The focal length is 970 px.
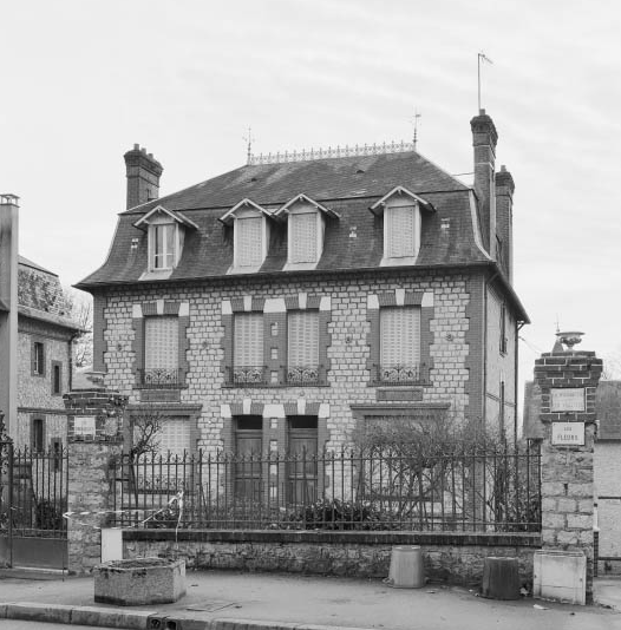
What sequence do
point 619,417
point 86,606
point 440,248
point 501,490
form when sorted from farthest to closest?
point 619,417 → point 440,248 → point 501,490 → point 86,606

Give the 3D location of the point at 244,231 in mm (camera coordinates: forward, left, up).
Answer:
(27691, 1862, 2364)

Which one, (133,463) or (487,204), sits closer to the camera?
(133,463)

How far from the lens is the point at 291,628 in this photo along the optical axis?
382 inches

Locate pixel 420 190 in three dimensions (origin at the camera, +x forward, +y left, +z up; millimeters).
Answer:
(26901, -3046, 3436)

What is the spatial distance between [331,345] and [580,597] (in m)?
15.4

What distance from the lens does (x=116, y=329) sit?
93.2 ft

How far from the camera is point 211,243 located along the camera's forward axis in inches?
1111

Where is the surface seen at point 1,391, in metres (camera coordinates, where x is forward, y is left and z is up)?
(31.13, 9.88, -2.44)

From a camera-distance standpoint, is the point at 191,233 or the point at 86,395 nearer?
the point at 86,395

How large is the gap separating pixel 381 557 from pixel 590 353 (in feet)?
12.4

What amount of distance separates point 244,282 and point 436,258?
17.8 ft

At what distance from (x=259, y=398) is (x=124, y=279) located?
537cm

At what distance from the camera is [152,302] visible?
2810cm

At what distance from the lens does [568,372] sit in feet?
40.0

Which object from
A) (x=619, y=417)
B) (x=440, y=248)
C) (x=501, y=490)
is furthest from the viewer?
(x=619, y=417)

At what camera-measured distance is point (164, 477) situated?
2452 centimetres

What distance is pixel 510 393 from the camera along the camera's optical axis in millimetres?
31663

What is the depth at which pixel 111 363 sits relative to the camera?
28306 millimetres

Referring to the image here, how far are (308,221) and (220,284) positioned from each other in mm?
3084

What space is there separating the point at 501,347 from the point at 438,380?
164 inches

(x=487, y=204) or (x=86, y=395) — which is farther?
(x=487, y=204)

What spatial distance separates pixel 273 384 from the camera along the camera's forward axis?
26.7m
